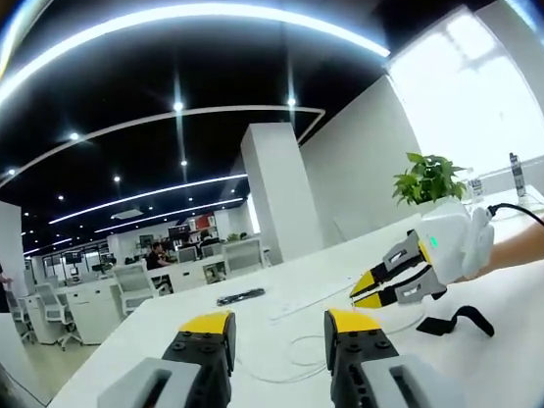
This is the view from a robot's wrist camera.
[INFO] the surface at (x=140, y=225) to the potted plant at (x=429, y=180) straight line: 606 centimetres.
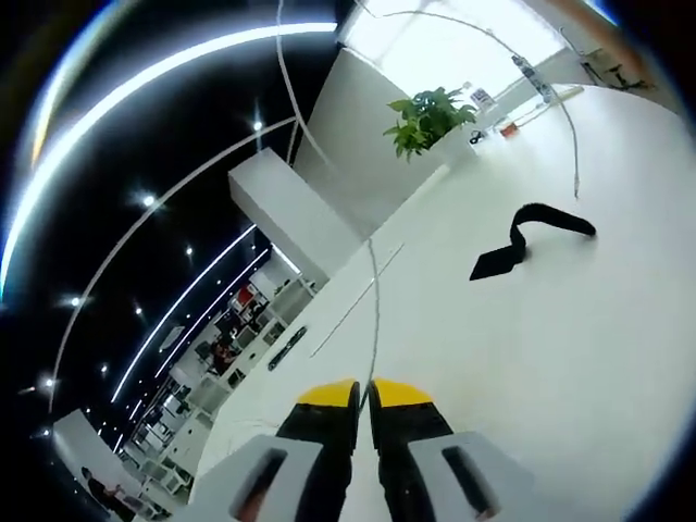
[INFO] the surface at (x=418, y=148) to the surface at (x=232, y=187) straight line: 282 centimetres.
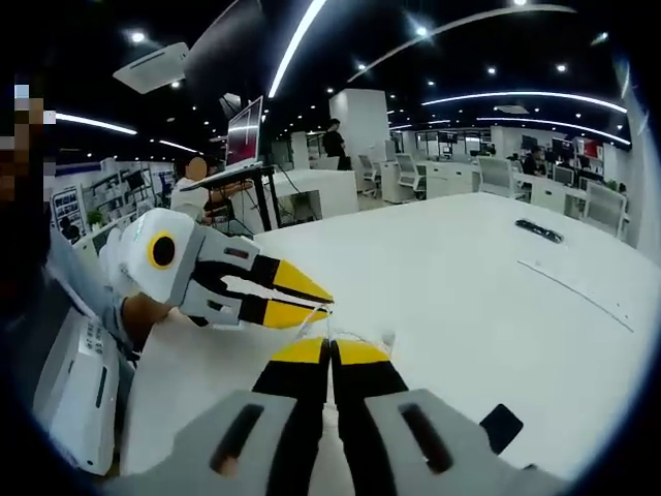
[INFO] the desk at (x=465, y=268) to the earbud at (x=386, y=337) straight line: 19 centimetres.
